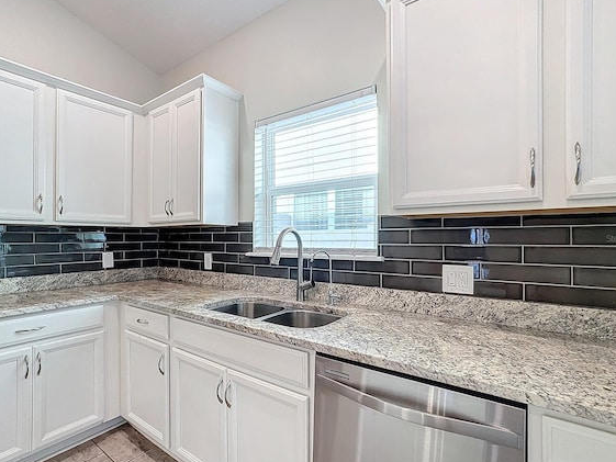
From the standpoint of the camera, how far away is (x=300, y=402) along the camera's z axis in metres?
1.21

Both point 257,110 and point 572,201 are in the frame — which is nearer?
point 572,201

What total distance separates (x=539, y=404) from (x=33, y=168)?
264 centimetres

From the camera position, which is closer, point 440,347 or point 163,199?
point 440,347

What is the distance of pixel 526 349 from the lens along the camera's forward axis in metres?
1.08

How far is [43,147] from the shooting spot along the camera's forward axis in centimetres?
200

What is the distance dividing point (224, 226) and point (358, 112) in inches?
47.8

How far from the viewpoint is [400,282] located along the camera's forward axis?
5.46ft

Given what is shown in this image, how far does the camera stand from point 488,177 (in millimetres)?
1183

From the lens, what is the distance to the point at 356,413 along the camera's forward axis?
107 cm

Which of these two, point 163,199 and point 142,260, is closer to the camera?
point 163,199

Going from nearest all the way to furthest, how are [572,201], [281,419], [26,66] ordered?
[572,201], [281,419], [26,66]

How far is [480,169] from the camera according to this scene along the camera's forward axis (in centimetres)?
120

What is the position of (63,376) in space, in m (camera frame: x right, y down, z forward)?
(-1.40, 0.84, 1.81)

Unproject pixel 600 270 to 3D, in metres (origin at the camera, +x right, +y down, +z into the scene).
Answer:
(1.07, 0.15, 1.24)

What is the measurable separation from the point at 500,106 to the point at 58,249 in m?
2.82

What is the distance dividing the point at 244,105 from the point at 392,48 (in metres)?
1.26

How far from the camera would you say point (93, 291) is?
2.18 metres

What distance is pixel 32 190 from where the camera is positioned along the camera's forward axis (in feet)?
6.41

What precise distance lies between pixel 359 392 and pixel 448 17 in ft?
4.54

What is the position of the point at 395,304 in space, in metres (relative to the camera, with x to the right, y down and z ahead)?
(0.44, 0.37, 1.65)

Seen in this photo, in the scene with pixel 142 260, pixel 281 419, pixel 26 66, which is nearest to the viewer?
pixel 281 419

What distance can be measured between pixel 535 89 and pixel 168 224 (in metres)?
2.20
